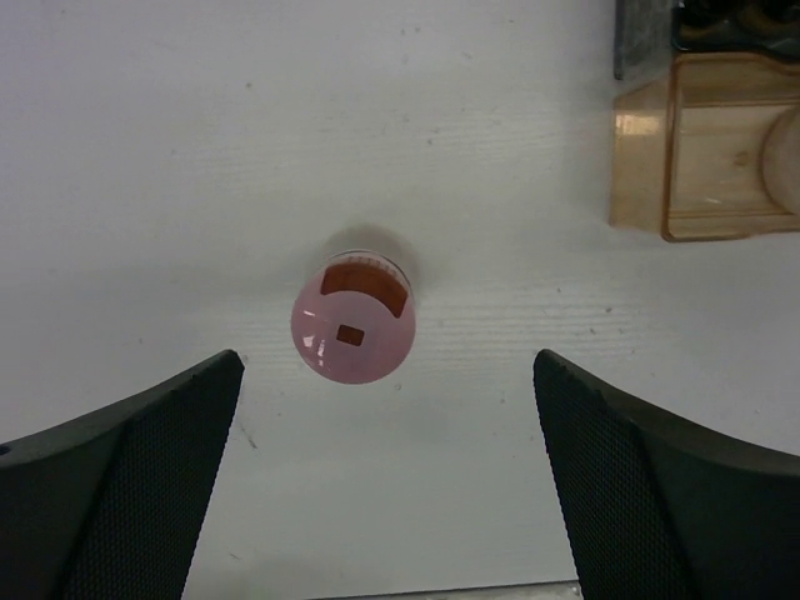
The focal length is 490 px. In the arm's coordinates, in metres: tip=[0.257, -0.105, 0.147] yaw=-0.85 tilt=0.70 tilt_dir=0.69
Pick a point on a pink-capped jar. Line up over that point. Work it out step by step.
Pink-capped jar: at (354, 321)
Where the gripper would land: (382, 355)
Offset right in the image ≈ -0.010 m
Offset up in the image ≈ 0.013 m
Image right, in the arm's axes = (cos(yaw), sin(yaw)) = (cos(-0.85), sin(-0.85)) = (0.660, -0.751)
Image up, in the arm's axes = (-sin(yaw), cos(yaw)) = (0.751, 0.660)
Move = offset right × image right + offset up × image up = -0.010 × (0.660, -0.751) + 0.013 × (0.751, 0.660) = (0.003, 0.016) m
Target = tip + move = (0.257, -0.105) + (0.003, 0.016) = (0.260, -0.089) m
Distance to move = √(0.003² + 0.016²) = 0.016 m
Lined up before the move (within 0.02 m)? 0.016 < 0.02, so yes
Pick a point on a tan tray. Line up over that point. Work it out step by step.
Tan tray: at (693, 130)
Where the gripper would land: (382, 355)
Offset right in the image ≈ 0.175 m
Offset up in the image ≈ 0.104 m
Image right, in the arm's axes = (cos(yaw), sin(yaw)) = (cos(-0.85), sin(-0.85)) = (0.660, -0.751)
Image up, in the arm's axes = (-sin(yaw), cos(yaw)) = (0.751, 0.660)
Move = offset right × image right + offset up × image up = 0.175 × (0.660, -0.751) + 0.104 × (0.751, 0.660) = (0.194, -0.063) m
Target = tip + move = (0.257, -0.105) + (0.194, -0.063) = (0.451, -0.168) m
Distance to move = √(0.194² + (-0.063)²) = 0.204 m
Lined up before the move (within 0.02 m)? 0.204 ≥ 0.02, so no
